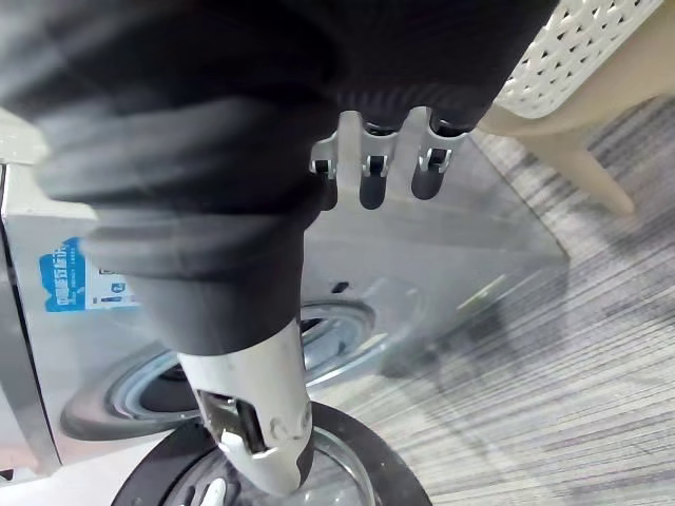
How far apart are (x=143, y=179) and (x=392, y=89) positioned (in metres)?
0.06

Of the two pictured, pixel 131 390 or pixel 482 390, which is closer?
pixel 131 390

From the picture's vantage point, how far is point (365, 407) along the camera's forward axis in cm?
96.9

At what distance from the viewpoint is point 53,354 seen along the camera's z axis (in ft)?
0.74

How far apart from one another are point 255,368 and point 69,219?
0.507ft

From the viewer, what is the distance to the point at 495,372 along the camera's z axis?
0.67 meters

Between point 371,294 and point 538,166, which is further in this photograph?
point 538,166

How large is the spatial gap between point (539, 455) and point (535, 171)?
0.54 m

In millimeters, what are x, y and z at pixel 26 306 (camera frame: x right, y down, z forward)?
(-175, 24, 182)

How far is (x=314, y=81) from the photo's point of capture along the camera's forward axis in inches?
2.15

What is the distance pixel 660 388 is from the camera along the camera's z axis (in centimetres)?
47.0

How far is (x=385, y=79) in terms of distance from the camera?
0.230ft

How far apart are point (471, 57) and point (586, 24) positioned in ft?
0.58

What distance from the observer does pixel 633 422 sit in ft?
1.63

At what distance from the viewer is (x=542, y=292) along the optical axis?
1.937ft

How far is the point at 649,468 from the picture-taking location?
48.0 centimetres

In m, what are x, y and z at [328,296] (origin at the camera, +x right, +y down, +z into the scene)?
(-0.001, 0.034, 0.339)

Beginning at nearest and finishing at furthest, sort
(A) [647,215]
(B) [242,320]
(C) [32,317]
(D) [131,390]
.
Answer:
(B) [242,320], (C) [32,317], (D) [131,390], (A) [647,215]

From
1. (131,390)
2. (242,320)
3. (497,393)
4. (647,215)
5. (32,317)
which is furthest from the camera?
(497,393)

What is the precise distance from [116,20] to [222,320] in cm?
4.7

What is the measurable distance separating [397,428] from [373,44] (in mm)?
971

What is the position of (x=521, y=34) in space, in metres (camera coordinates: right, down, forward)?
(0.038, -0.046, 0.063)

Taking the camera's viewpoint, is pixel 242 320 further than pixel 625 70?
No
